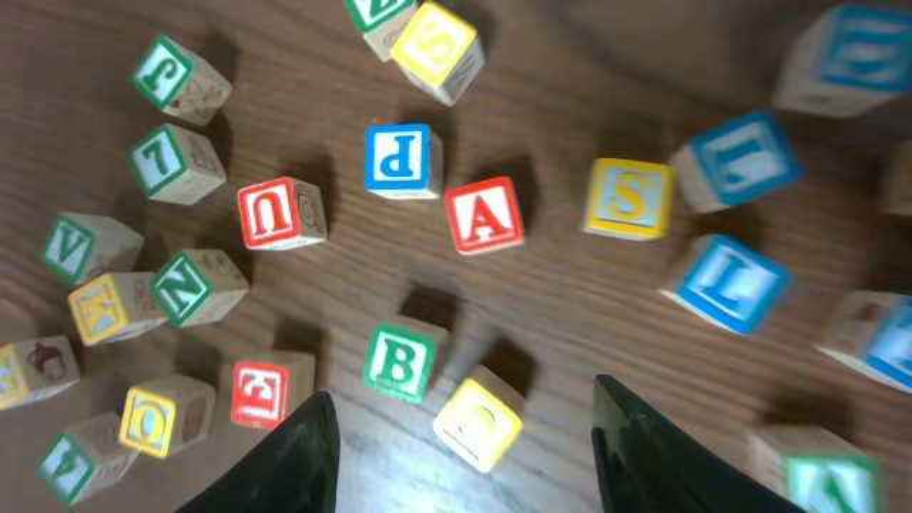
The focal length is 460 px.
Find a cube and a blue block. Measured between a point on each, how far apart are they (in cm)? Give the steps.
Cube: pixel (736, 163), depth: about 18.1 cm
Blue block: pixel (733, 285), depth: about 18.0 cm
Difference across the image: about 4.8 cm
Depth difference = 18.1 - 18.0 = 0.1 cm
Straight-line distance = sqrt(difference across the image^2 + depth difference^2) = sqrt(4.8^2 + 0.1^2) = 4.8 cm
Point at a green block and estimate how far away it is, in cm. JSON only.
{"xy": [67, 465], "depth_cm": 24.4}
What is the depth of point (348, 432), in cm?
24.4
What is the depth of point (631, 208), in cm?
18.9
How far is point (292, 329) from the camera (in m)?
0.252
